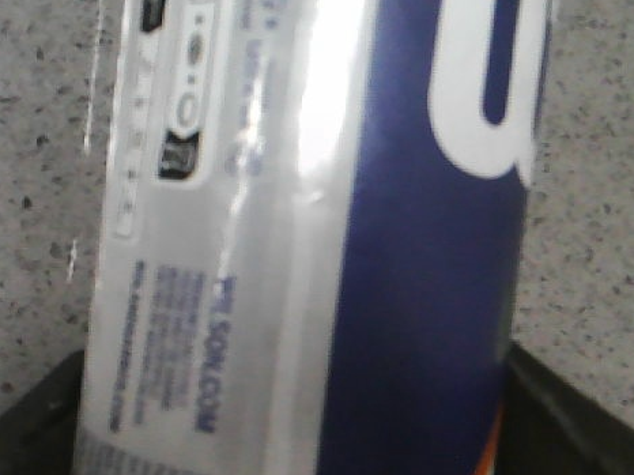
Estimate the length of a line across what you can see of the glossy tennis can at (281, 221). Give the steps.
Actual size: about 5.1 cm
Opposite edges: (104, 202), (518, 247)
Size in pixels = sqrt((518 - 104)^2 + (247 - 202)^2) = 416 px
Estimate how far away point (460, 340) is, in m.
0.08
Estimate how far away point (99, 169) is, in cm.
14.6
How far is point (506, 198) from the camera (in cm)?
8.1
